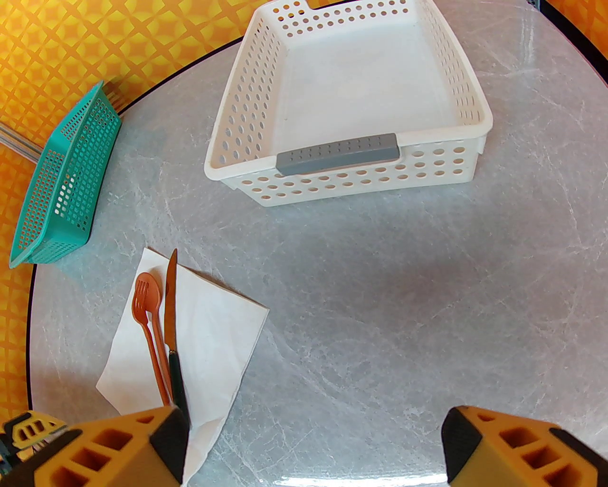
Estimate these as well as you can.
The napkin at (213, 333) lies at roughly 27.8 centimetres from the camera.
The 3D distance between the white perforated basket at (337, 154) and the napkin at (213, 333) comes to 19.0 centimetres.
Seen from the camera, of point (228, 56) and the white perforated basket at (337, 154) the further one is point (228, 56).
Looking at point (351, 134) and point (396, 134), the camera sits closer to point (396, 134).
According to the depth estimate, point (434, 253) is 23.0 centimetres from the camera.
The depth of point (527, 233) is 20.3 centimetres.
